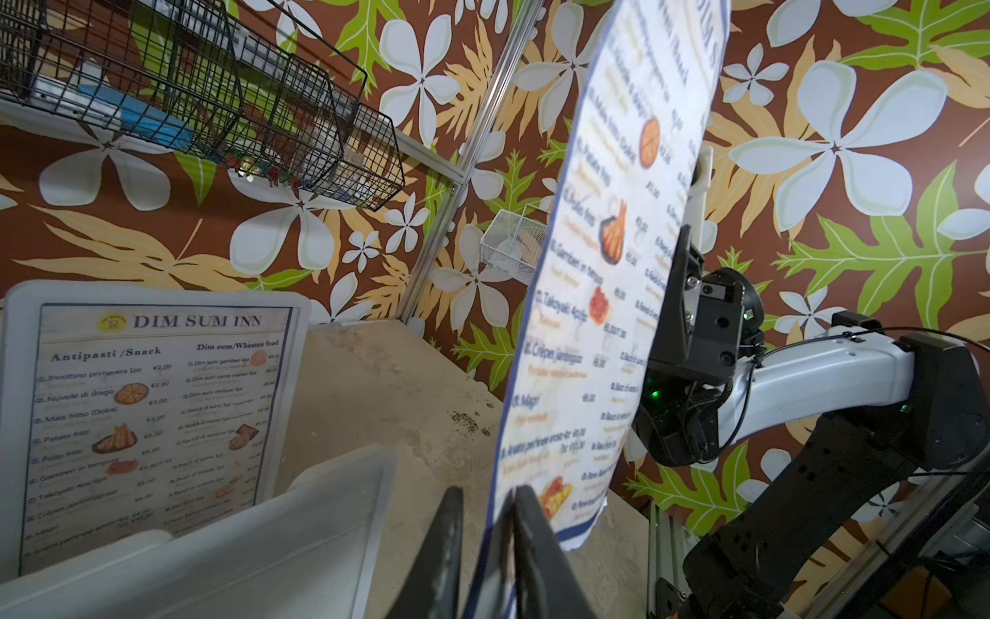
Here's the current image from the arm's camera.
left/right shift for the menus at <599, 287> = Right 3.1 centimetres
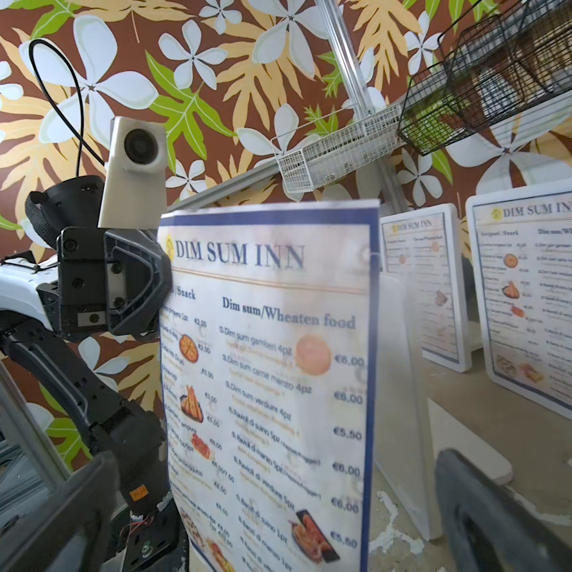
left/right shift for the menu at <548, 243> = Right 25.5 centimetres
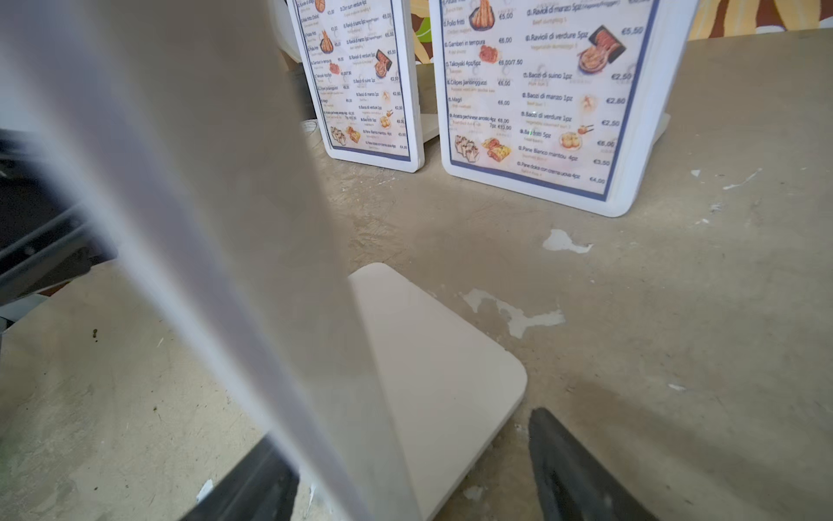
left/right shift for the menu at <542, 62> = Right 8.2 centimetres
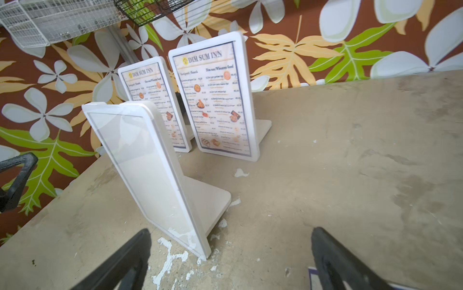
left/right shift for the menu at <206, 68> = Left 4.6 centimetres
